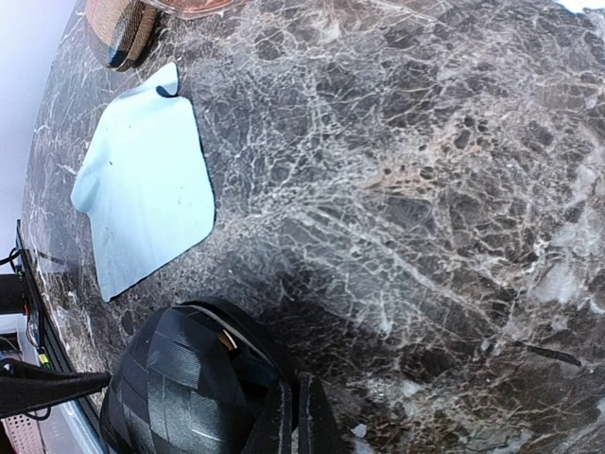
The light blue cloth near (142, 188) is how far from the camera, in mm? Digits only. Answer: 168
How far to the left or right of where the gripper is pointing is the light blue cloth, in mm? Digits only. Use signs: + is left. Answer: 86
